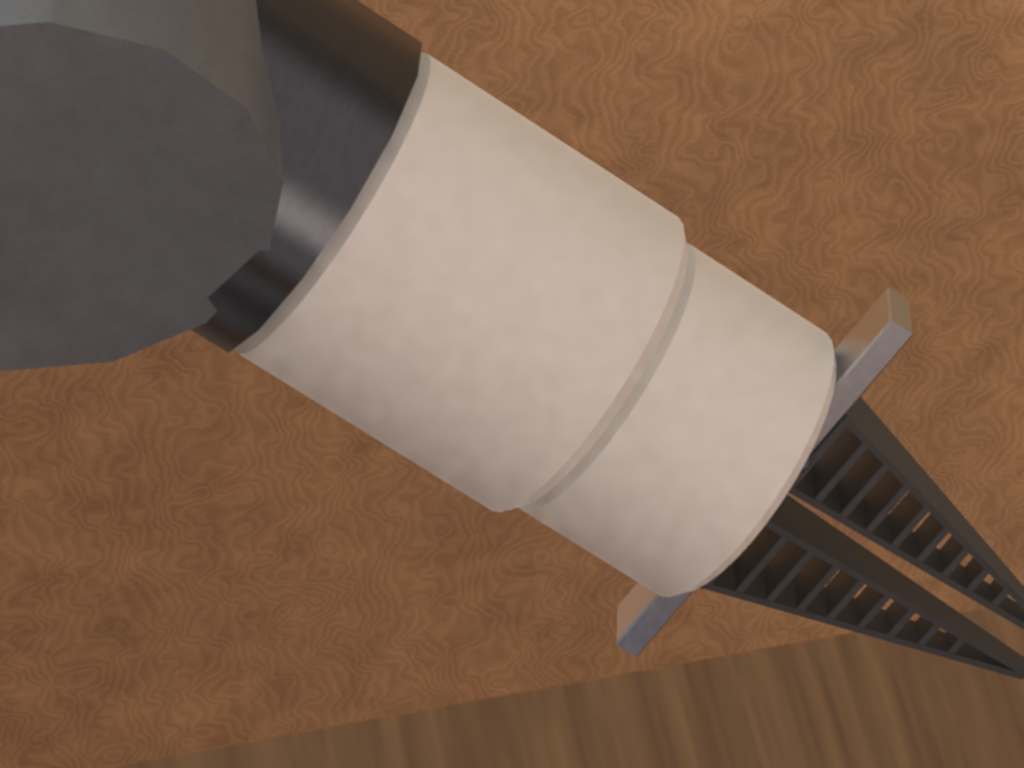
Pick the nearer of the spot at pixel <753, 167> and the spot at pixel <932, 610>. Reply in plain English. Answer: Out of the spot at pixel <753, 167> and the spot at pixel <932, 610>, closest to the camera is the spot at pixel <932, 610>.
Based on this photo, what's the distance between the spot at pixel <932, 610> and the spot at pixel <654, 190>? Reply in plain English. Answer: The real-world distance between the spot at pixel <932, 610> and the spot at pixel <654, 190> is approximately 19.6 inches.
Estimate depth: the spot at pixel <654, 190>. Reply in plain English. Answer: The distance from the camera to the spot at pixel <654, 190> is 51.2 inches.
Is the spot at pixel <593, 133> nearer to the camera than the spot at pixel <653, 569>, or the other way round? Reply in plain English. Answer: Measured from the camera, the closer of the spot at pixel <653, 569> and the spot at pixel <593, 133> is the spot at pixel <653, 569>.
